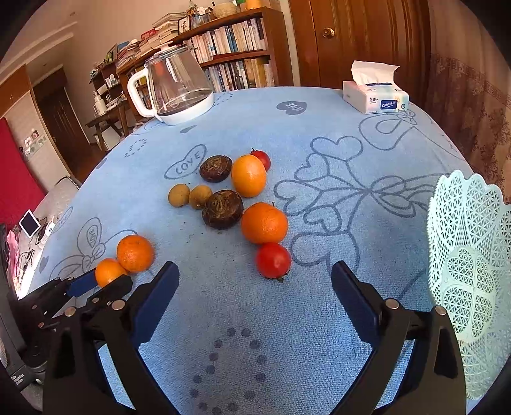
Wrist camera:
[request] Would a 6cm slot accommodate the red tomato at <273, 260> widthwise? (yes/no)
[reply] yes
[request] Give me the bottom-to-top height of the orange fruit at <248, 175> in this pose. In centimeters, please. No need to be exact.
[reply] It's 4cm tall.
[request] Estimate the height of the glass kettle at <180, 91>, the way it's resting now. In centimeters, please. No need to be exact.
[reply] It stands 17cm high.
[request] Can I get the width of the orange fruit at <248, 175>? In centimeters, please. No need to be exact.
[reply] I'd put it at 4cm.
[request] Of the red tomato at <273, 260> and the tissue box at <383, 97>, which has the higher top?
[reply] It's the tissue box.
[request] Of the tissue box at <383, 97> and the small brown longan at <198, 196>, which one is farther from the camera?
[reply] It would be the tissue box.
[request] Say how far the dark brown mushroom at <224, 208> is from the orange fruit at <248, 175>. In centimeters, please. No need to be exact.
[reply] ~4cm
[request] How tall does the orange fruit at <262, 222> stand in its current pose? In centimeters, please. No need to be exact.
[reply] It stands 3cm high.
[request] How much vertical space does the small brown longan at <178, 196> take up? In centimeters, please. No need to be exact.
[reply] Its top is 2cm up.
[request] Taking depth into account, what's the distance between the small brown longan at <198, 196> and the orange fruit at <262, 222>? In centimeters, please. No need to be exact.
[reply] 9cm or so.
